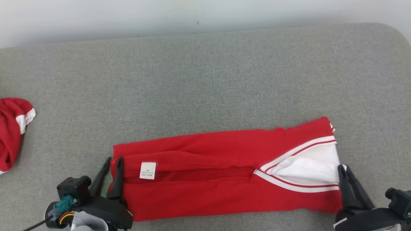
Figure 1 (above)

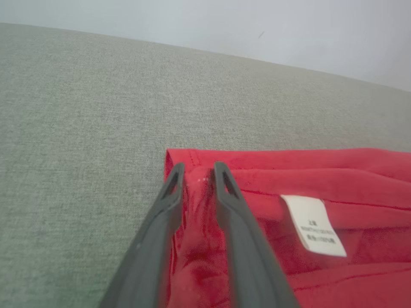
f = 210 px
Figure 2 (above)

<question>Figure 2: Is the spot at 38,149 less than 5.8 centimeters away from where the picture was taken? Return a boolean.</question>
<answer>False</answer>
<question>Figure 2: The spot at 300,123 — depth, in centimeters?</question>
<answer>Roughly 22.1 centimeters</answer>
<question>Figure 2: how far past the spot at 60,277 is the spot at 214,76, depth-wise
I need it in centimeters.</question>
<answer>Roughly 16.3 centimeters</answer>
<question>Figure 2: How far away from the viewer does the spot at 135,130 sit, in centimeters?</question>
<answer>Roughly 16.0 centimeters</answer>
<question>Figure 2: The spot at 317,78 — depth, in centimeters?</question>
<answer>Roughly 33.7 centimeters</answer>
